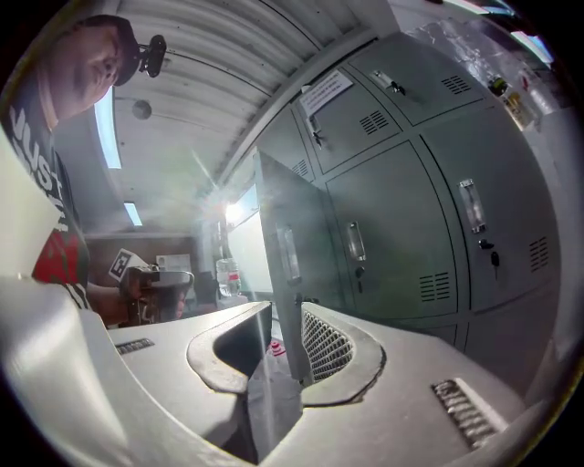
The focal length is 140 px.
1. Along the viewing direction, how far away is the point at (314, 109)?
The z-distance from the camera to the point at (314, 109) is 43.0 centimetres.
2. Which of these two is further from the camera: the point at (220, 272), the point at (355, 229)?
Comparing the point at (355, 229) and the point at (220, 272), the more distant object is the point at (220, 272).
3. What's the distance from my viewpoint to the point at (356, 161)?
From the viewpoint of this photo, the point at (356, 161) is 34.4 centimetres away.
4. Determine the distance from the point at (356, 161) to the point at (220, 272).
As the crow flies, the point at (356, 161) to the point at (220, 272) is 162.4 centimetres.
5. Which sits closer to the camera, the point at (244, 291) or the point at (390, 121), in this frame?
Depth-wise, of the point at (244, 291) and the point at (390, 121), the nearer is the point at (390, 121).
